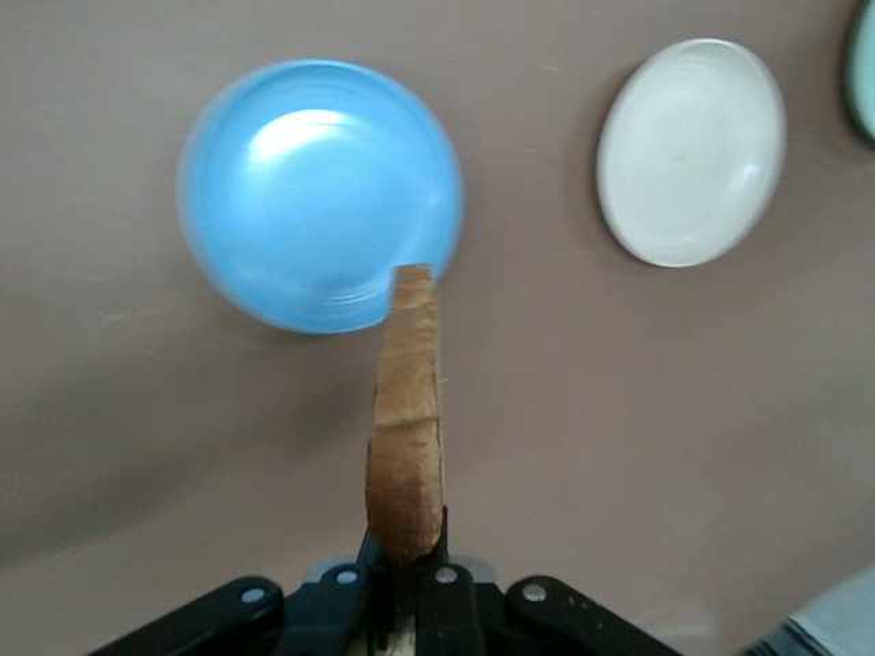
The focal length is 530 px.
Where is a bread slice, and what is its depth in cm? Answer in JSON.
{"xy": [406, 431], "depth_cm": 13.6}
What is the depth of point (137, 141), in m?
0.366
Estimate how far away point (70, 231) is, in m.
0.370
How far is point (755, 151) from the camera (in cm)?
50.7
